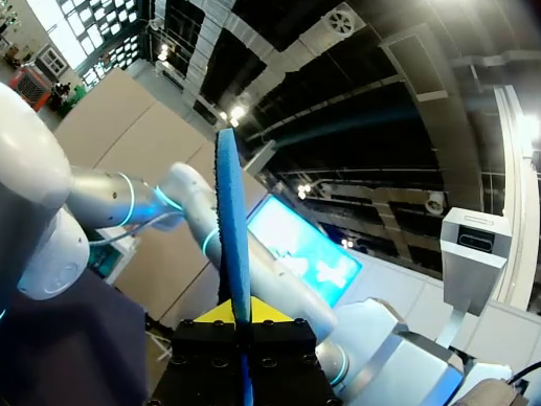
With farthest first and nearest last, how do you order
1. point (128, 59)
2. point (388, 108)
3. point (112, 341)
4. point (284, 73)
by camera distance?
1. point (128, 59)
2. point (284, 73)
3. point (388, 108)
4. point (112, 341)

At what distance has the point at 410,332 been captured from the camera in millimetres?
306

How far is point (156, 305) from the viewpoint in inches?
72.49

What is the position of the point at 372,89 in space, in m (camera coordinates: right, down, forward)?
(2.463, -2.681, 4.362)

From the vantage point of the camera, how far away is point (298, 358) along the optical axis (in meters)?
0.071

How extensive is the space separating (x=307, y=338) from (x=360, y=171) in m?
6.952

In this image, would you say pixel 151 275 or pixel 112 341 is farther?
pixel 151 275

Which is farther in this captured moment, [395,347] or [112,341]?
[112,341]

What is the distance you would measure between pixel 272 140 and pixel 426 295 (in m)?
6.983

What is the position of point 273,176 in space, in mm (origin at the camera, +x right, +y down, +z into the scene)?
(136, -1093, 9055)

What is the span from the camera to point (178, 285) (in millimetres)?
1935

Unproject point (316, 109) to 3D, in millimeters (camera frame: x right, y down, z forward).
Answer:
(1367, -2682, 5884)

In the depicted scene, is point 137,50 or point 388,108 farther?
point 137,50

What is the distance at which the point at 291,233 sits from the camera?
73.92 inches

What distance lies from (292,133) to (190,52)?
474.6 centimetres

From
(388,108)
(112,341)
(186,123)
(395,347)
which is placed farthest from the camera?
(388,108)

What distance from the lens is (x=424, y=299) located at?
183.8cm

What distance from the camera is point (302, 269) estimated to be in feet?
5.852

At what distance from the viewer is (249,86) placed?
6.324 m

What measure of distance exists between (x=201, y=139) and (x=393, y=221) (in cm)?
679.4

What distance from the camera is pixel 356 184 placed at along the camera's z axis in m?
6.810

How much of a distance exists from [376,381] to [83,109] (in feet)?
9.517

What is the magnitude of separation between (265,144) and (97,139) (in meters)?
6.600
